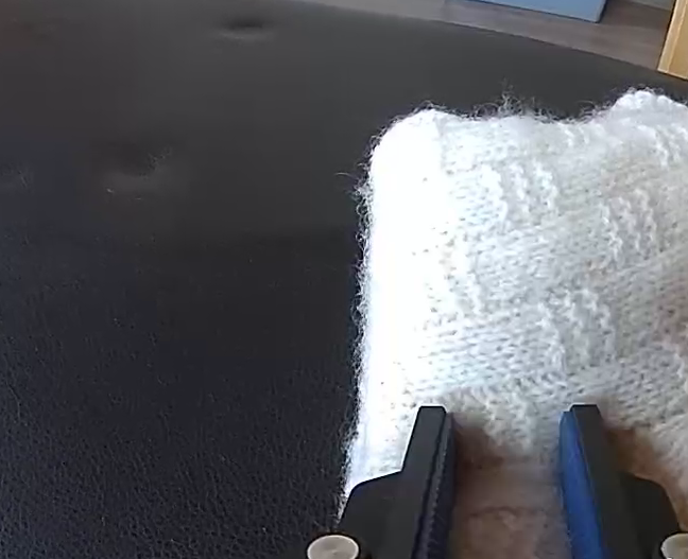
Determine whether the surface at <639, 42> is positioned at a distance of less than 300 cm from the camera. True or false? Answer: true
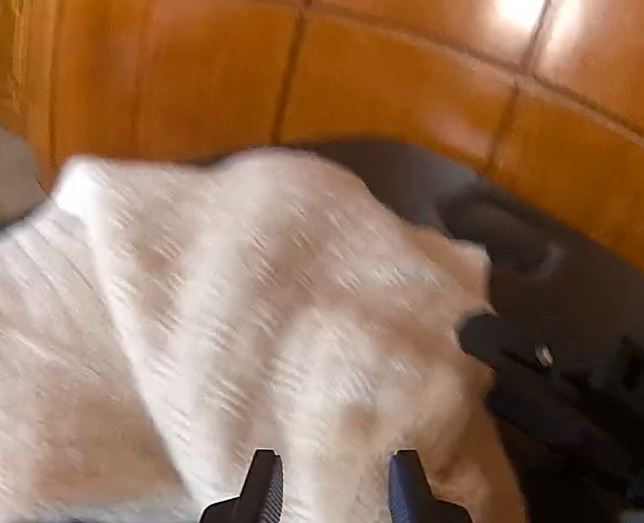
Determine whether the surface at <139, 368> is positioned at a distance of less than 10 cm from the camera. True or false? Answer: false
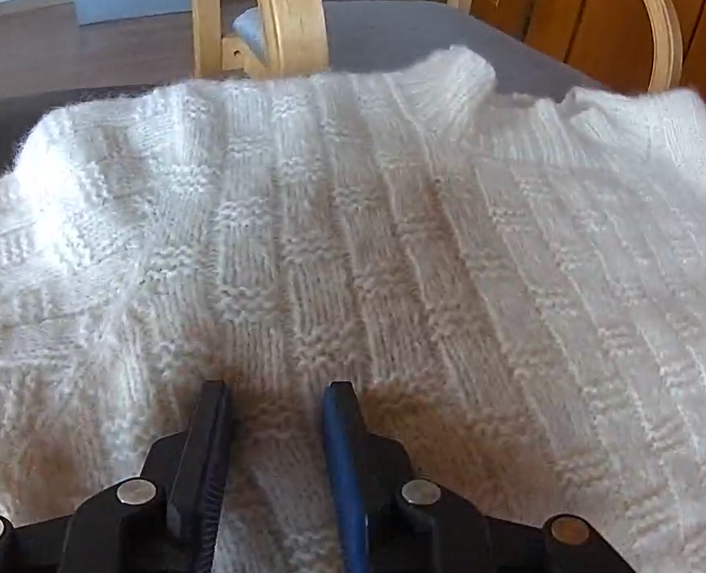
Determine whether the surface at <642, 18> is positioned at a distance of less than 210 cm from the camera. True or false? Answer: true
